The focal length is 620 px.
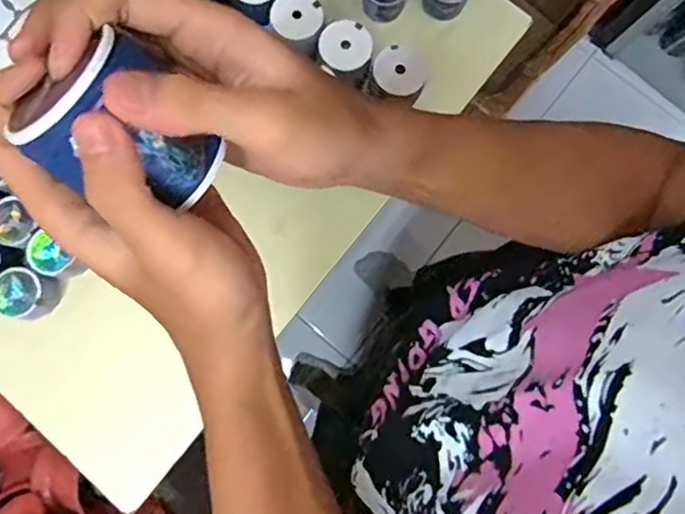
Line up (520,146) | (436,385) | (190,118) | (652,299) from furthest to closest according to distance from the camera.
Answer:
(436,385) > (520,146) > (652,299) > (190,118)

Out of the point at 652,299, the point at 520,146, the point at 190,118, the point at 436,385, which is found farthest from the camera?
the point at 436,385

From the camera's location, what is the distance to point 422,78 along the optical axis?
2.068 feet

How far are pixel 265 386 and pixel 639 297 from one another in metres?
0.174

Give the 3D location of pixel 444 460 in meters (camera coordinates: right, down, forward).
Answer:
(0.055, 0.108, 0.373)

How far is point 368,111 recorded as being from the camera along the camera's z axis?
0.267 m

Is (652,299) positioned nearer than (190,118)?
No

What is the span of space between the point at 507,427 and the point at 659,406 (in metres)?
0.088

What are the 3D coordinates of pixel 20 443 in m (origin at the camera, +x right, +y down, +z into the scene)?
(-0.414, 0.230, 0.840)

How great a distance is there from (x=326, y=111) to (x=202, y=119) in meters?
0.052

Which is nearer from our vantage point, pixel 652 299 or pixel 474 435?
pixel 652 299

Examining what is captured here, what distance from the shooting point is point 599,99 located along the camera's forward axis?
5.499 ft

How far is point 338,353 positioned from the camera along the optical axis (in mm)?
1494

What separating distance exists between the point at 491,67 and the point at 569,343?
0.651 m

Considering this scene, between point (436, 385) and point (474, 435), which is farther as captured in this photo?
point (436, 385)

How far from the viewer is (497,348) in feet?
1.255

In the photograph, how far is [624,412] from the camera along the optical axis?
0.266 metres

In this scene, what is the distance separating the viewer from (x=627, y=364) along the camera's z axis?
27.4 cm

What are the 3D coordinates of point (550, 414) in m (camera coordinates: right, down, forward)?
(0.094, 0.068, 0.303)

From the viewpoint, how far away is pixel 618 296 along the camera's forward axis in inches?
12.38

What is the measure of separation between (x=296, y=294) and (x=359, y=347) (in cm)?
19.0

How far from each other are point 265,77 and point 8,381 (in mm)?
669

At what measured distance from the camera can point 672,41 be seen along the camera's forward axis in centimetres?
146.5
